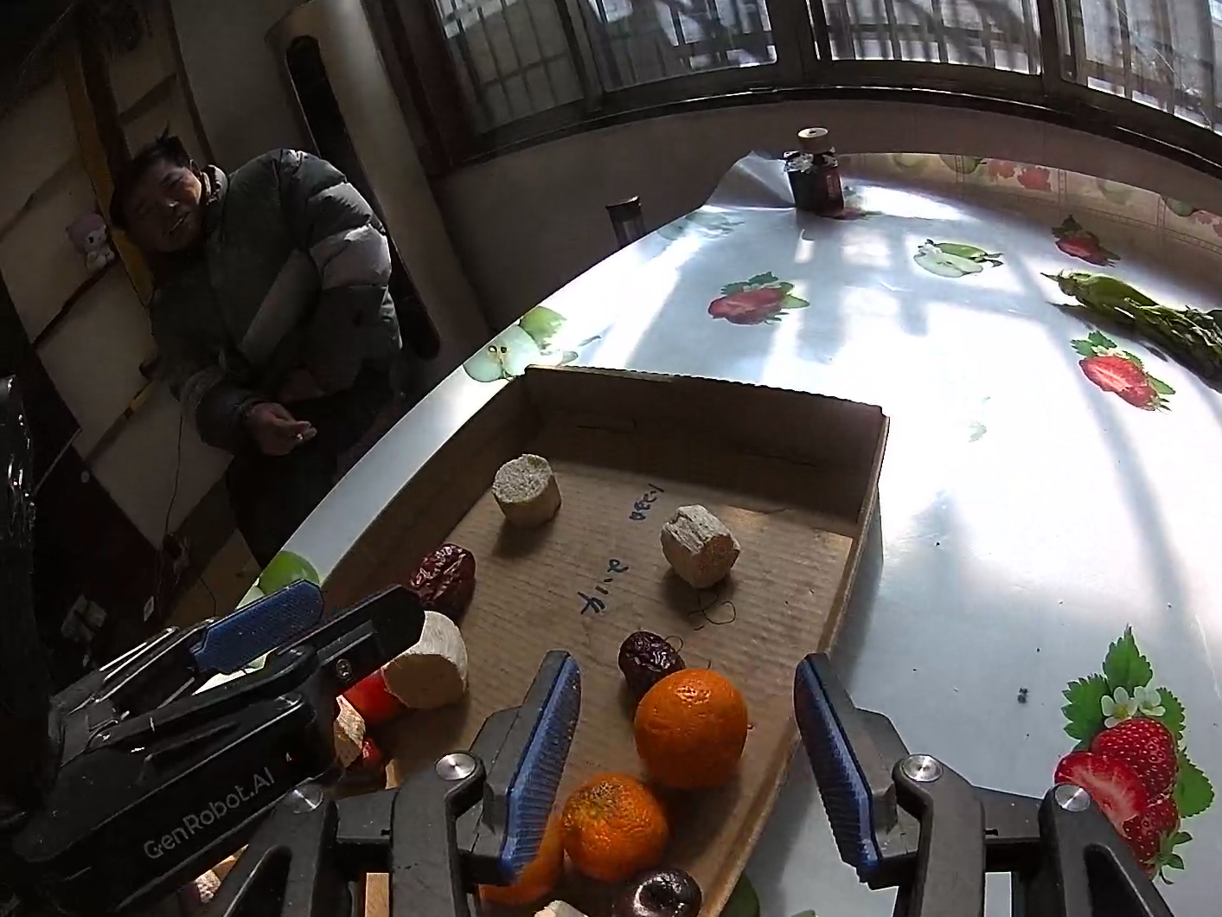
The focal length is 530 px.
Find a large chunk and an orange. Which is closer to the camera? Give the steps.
Large chunk: at (699, 547), depth ≈ 19.1 cm
Orange: at (689, 722), depth ≈ 13.8 cm
Depths: 13.8 < 19.1
Answer: orange
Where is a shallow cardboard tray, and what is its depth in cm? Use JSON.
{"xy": [780, 464], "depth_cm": 23.8}
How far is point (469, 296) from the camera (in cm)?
175.6
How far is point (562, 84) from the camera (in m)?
1.264
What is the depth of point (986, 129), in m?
0.741
